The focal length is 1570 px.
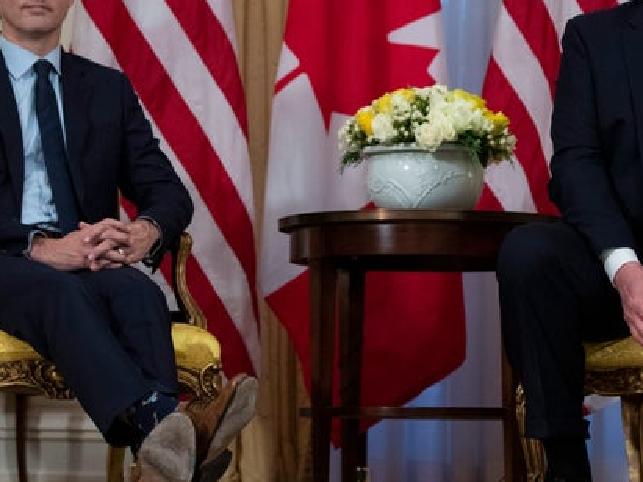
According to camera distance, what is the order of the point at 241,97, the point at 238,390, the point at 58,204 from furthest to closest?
the point at 241,97
the point at 58,204
the point at 238,390

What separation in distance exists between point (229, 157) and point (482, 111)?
1025mm

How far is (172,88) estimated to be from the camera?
5.00 metres

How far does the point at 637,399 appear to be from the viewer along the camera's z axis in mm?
3980

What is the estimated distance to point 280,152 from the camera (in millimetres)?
4927

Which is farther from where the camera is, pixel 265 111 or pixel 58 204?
pixel 265 111

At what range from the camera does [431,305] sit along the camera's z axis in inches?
191

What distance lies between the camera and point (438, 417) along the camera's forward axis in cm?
434

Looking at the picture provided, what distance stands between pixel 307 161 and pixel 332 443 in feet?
2.99

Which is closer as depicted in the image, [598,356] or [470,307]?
[598,356]

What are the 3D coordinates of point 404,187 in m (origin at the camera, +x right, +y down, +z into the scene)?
(0.23, -0.15, 4.25)

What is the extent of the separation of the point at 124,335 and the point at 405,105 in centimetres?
115

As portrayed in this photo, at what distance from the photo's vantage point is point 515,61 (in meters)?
4.85

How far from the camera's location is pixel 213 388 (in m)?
3.79

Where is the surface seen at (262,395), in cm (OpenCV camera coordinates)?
(-19, 51, 519)

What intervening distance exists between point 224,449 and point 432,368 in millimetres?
1658

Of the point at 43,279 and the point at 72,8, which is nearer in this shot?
the point at 43,279

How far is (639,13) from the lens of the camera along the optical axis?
3602 millimetres

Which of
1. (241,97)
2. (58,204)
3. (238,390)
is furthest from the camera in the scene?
(241,97)

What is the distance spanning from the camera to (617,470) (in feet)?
16.6

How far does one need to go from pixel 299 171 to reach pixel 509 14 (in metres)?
0.82

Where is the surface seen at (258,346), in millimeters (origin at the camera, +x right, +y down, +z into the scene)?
(-196, 331, 4944)

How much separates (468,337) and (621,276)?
6.83 feet
